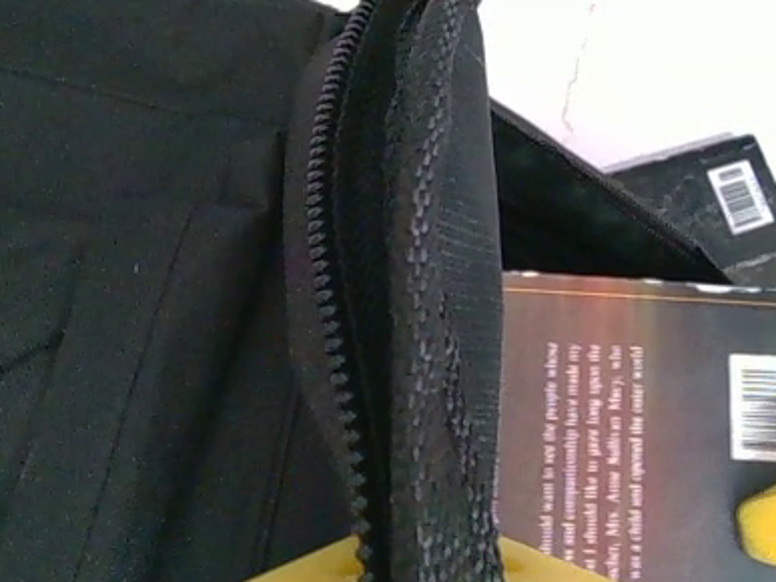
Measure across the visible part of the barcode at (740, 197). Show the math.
Actual size ≈ 4.0 cm
Edge pixels: (726, 164), (754, 229)
Size in the image = sqrt((754 - 726)^2 + (229 - 164)^2) = 71 px
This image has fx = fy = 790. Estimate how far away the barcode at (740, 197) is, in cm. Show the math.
Depth = focal length * actual size / size in the image = 790 * 4.0 / 71 = 44.5 cm
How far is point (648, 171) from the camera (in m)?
0.437
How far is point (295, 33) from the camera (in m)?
0.401
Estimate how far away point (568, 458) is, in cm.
23.3
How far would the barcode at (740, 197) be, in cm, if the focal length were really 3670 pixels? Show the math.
Depth = focal length * actual size / size in the image = 3670 * 4.0 / 71 = 206.8 cm
